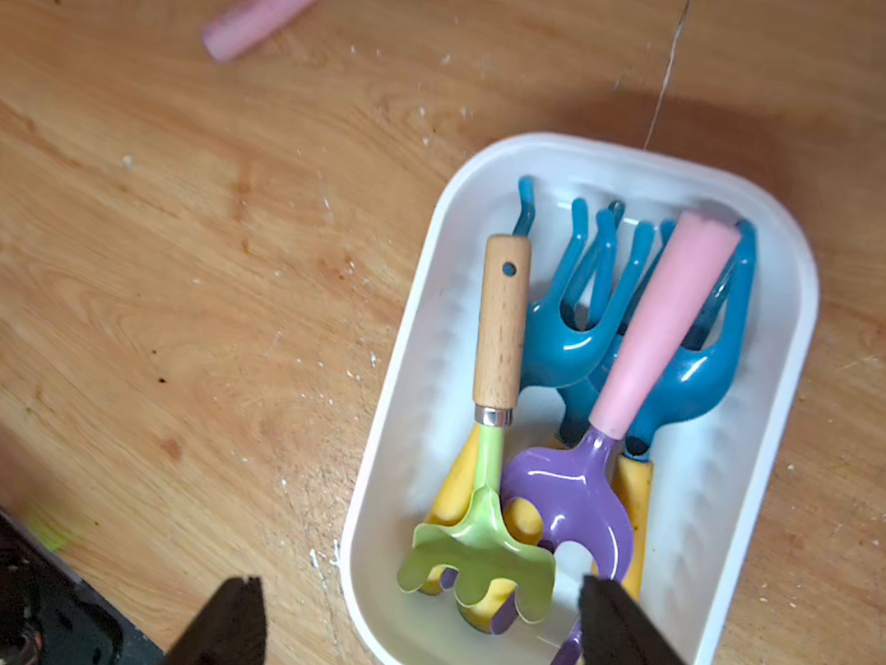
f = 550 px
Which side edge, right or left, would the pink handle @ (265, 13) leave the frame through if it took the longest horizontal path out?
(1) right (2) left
1
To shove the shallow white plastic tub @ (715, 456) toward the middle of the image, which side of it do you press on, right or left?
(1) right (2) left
1
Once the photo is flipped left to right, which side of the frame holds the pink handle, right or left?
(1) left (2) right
2
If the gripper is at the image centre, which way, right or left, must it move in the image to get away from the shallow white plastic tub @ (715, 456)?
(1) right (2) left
2
